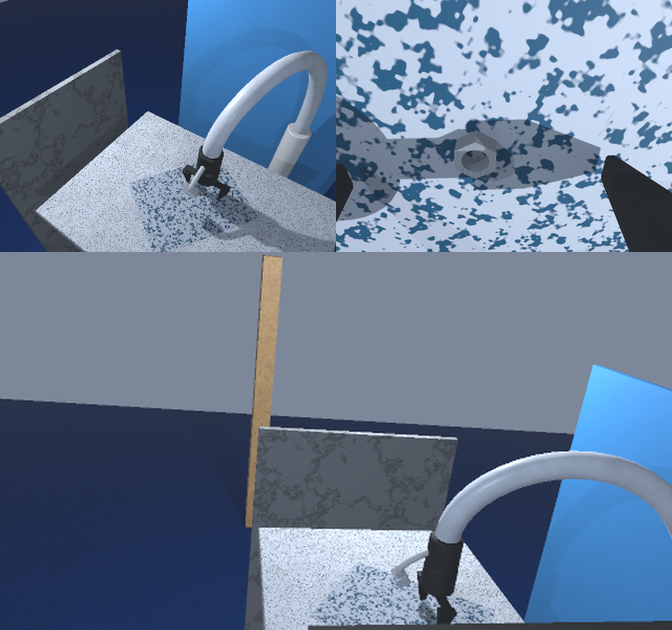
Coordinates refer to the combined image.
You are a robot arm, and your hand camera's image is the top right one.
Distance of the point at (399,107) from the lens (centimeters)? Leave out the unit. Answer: 9
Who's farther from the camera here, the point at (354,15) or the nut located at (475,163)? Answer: nut located at (475,163)
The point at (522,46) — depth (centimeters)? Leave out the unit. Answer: 8
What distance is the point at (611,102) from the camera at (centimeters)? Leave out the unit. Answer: 9
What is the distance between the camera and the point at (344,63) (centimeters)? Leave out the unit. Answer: 8
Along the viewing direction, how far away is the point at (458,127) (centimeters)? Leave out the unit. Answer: 10
